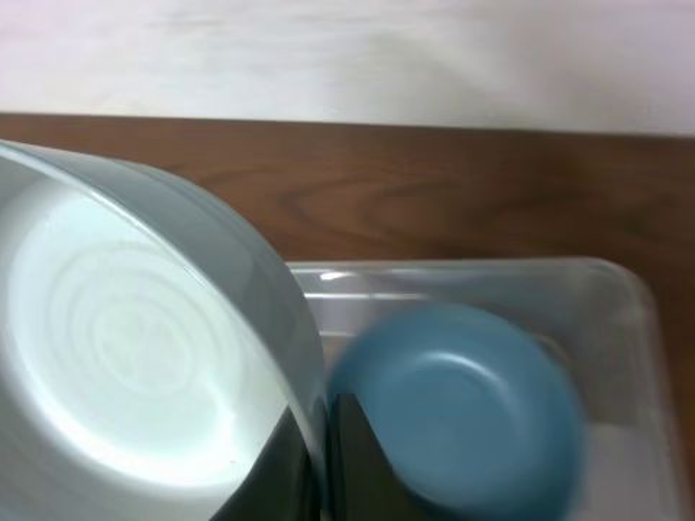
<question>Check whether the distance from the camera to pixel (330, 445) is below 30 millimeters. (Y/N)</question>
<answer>N</answer>
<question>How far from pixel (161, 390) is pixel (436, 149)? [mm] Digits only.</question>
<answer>428</answer>
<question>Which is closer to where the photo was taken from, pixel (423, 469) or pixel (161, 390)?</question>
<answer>pixel (161, 390)</answer>
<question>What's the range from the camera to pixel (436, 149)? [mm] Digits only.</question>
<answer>495</answer>
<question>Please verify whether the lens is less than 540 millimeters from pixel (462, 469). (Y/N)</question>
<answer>Y</answer>
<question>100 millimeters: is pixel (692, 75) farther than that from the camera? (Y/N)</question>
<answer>Y</answer>
